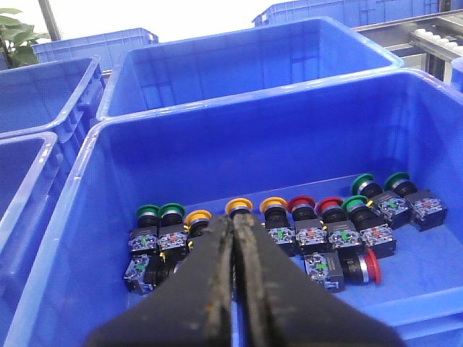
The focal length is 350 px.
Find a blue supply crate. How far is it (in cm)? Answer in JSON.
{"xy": [171, 74], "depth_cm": 73.5}
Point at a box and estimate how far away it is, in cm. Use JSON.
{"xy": [261, 144], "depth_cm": 49.4}
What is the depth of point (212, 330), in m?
0.063
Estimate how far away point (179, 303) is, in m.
0.071
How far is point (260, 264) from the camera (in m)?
0.088
